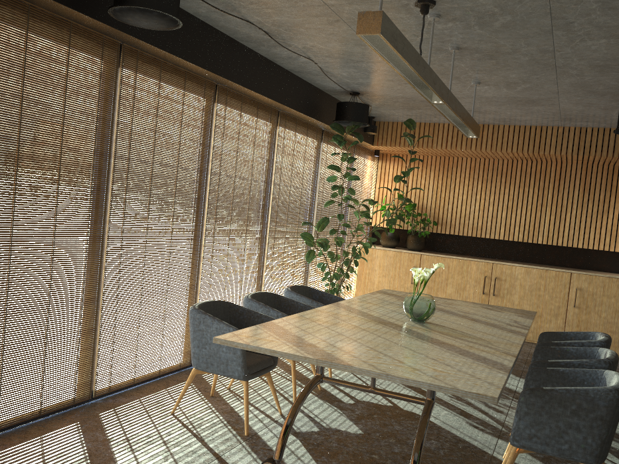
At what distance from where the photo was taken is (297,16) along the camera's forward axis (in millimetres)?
5145

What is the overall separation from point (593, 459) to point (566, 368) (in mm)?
735

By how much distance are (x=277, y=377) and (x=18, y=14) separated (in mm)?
4182

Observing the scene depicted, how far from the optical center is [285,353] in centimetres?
368

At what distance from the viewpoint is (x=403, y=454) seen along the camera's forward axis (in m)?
4.61

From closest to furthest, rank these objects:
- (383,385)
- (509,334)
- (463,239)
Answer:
(509,334), (383,385), (463,239)

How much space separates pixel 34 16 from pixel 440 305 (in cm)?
472

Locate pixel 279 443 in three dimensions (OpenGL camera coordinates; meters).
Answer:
(-0.20, -1.42, -3.95)

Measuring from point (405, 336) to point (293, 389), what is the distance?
1460mm

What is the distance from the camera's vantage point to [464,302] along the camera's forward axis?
695 centimetres

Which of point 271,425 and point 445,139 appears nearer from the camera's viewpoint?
point 271,425

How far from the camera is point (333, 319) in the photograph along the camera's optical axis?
498cm

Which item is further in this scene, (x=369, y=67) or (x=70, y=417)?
(x=369, y=67)

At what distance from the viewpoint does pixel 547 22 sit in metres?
4.72

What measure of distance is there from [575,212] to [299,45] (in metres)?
6.36

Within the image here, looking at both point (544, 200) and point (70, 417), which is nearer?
point (70, 417)

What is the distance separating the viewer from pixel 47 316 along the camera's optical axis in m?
4.50

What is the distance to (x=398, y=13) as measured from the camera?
483cm

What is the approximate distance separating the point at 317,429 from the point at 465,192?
694cm

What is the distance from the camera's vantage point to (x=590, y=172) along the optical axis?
1002 centimetres

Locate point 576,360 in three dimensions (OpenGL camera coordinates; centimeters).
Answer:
(205, -99, -453)

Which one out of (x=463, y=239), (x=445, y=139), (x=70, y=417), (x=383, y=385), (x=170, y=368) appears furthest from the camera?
(x=463, y=239)

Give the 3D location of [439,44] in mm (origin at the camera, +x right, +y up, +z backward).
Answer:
(1214, 1758, -5543)
